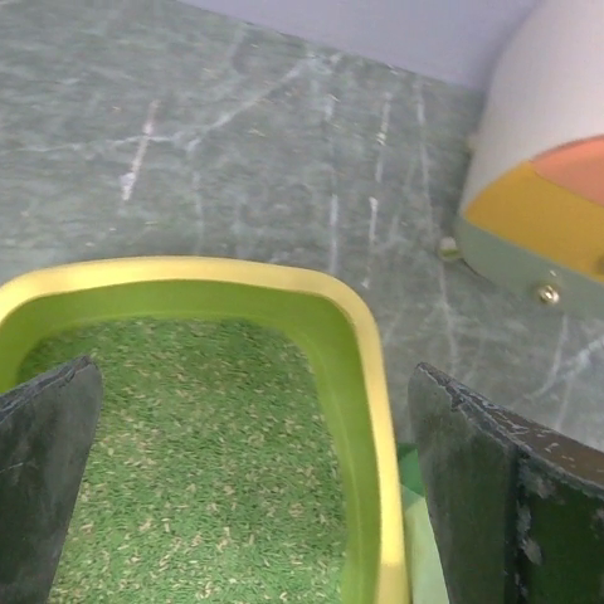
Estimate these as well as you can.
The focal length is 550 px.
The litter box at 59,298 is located 19.1 centimeters from the end effector's fingertips.
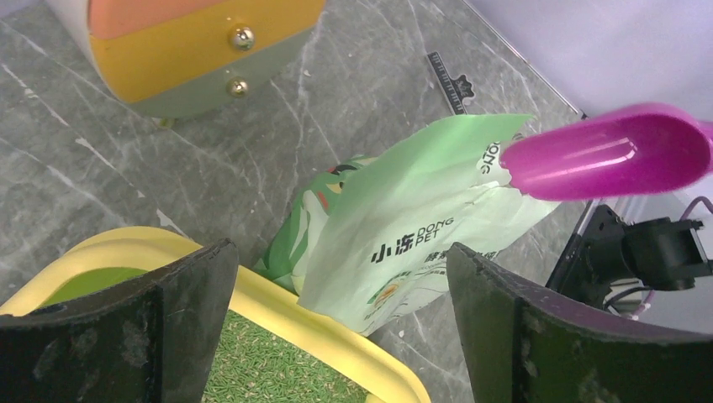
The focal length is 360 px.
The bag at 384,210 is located 5.2 centimeters from the end effector's fingertips.
